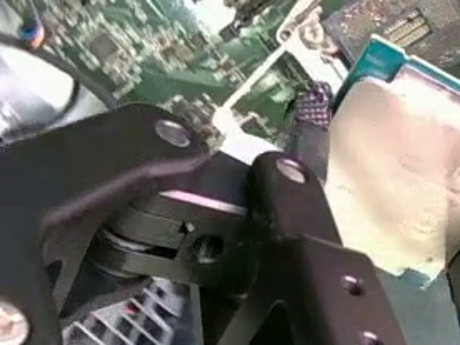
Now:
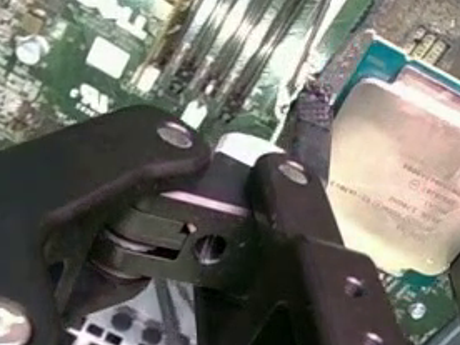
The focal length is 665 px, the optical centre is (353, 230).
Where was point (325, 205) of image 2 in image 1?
on the gripper
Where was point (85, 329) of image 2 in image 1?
hidden
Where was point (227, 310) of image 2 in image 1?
on the gripper
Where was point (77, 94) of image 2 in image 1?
out of view
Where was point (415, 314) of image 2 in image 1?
hidden
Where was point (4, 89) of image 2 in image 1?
out of view
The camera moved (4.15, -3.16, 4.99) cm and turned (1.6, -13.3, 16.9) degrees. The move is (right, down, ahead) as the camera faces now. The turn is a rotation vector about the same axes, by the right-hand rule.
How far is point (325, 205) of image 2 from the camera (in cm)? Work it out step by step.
In image 1: it moves with the camera, so can't triangulate
Depth ≈ 10.6 cm
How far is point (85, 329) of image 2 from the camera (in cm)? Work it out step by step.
In image 1: hidden, so can't triangulate
Depth ≈ 32.8 cm
